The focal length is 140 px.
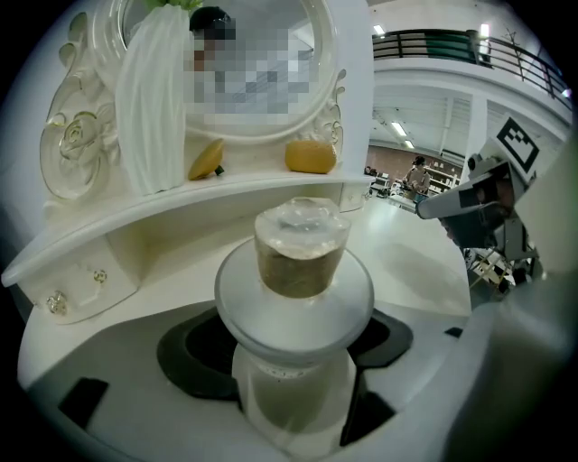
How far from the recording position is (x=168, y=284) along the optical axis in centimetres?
11.3

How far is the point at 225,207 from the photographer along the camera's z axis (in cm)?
22.7

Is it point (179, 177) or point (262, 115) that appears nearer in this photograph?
point (179, 177)

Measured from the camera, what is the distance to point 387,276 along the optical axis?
0.494ft

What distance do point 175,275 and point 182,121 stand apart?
0.535 feet

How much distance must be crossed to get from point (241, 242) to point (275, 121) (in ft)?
0.751

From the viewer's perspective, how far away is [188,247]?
0.167m

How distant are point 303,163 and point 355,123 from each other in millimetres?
425

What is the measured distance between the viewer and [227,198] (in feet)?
0.716

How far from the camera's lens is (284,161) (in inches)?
10.52

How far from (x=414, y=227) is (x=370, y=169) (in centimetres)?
609.5

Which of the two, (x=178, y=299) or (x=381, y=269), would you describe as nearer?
(x=178, y=299)

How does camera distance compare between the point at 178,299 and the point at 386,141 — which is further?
the point at 386,141

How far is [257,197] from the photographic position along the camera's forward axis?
0.850 feet

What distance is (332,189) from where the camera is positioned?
0.984ft

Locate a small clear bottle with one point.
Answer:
[301, 251]

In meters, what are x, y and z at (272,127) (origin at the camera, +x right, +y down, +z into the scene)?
(-0.033, -0.192, 0.218)

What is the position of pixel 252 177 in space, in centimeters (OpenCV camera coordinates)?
(-4.9, -7.0, 16.9)
